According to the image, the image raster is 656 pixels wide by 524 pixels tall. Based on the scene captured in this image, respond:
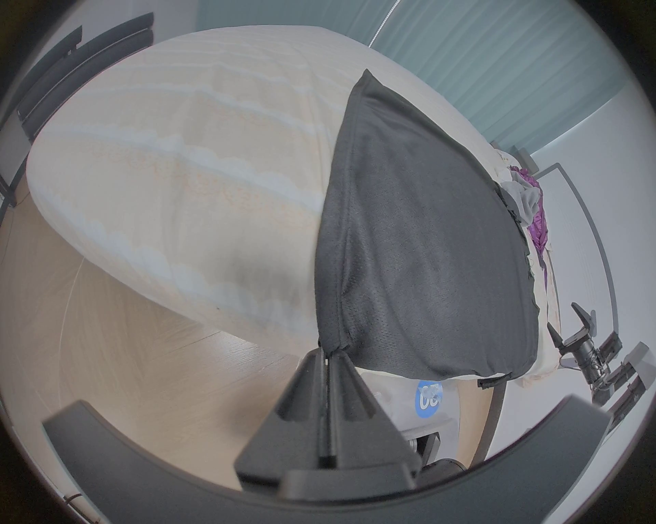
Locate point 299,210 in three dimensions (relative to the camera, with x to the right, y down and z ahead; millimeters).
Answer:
(-18, -32, 108)

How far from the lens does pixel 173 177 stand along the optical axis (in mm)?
81

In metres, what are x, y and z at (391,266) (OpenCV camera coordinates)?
(0.047, 0.003, 0.127)

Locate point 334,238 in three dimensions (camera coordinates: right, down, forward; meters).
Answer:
(0.004, -0.014, 0.110)

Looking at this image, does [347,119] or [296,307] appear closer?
[296,307]

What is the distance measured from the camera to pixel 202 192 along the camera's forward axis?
87 millimetres

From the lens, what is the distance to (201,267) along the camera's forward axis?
82 mm

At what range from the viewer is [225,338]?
0.415 meters

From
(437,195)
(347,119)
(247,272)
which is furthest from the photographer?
(437,195)

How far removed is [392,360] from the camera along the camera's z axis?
0.363 ft

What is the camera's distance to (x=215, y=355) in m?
0.388

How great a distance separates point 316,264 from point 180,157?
11.5cm

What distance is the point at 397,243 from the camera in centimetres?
13.4

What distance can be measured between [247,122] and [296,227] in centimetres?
10.2

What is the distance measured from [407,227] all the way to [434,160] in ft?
0.519

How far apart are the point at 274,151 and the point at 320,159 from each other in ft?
0.119

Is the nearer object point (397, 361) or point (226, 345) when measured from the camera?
point (397, 361)

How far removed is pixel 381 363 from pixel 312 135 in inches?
7.35

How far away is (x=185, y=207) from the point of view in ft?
0.268

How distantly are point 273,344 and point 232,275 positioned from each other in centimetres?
5.3

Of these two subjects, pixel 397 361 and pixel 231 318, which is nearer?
pixel 231 318

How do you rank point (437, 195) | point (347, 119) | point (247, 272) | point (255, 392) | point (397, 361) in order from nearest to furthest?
1. point (247, 272)
2. point (397, 361)
3. point (347, 119)
4. point (437, 195)
5. point (255, 392)

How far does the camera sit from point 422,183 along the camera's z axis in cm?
17.4
